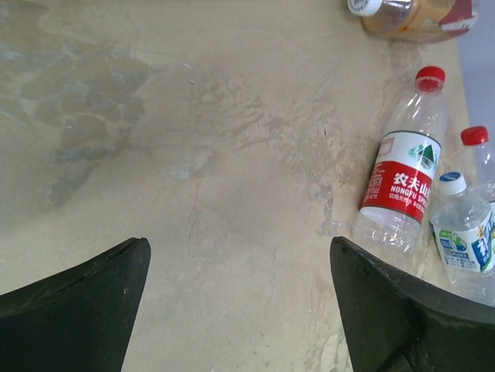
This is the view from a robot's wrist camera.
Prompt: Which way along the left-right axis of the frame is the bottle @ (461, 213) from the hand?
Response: right

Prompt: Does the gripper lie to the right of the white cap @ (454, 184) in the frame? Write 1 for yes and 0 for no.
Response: 0

